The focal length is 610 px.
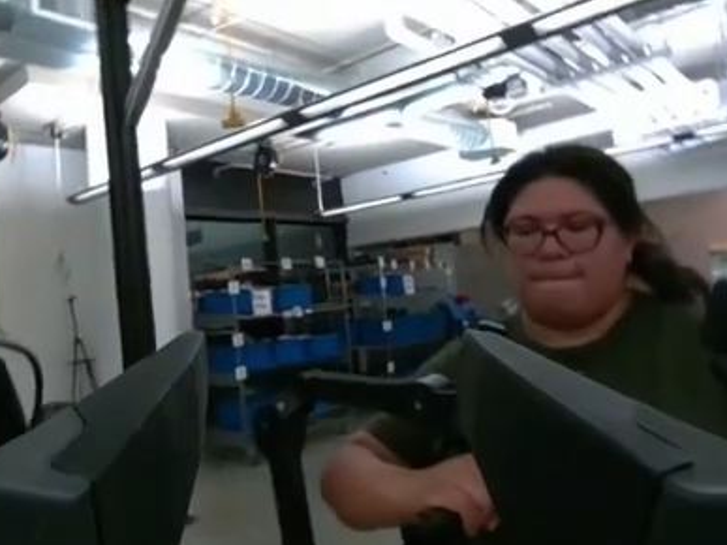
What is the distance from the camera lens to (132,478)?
2.55 inches

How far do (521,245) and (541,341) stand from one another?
0.109 meters

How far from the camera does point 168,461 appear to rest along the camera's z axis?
7.8 centimetres

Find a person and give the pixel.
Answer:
[615,344]

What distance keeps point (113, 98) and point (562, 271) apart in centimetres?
57.4

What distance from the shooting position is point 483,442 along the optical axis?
0.098 m

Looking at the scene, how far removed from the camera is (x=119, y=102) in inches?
28.98

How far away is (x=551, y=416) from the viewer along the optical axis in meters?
0.080

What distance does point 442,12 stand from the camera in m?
2.997

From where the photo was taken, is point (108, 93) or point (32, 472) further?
point (108, 93)

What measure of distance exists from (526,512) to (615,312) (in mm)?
645

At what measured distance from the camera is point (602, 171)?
68.8 cm

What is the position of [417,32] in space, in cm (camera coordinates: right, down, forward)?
(27.6, -124.9, 318.3)

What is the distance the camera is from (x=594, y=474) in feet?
0.238

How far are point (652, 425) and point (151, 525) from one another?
2.38 inches

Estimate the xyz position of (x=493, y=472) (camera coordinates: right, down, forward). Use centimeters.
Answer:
(1.9, 3.0, 9.6)

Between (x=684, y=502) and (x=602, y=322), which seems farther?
(x=602, y=322)
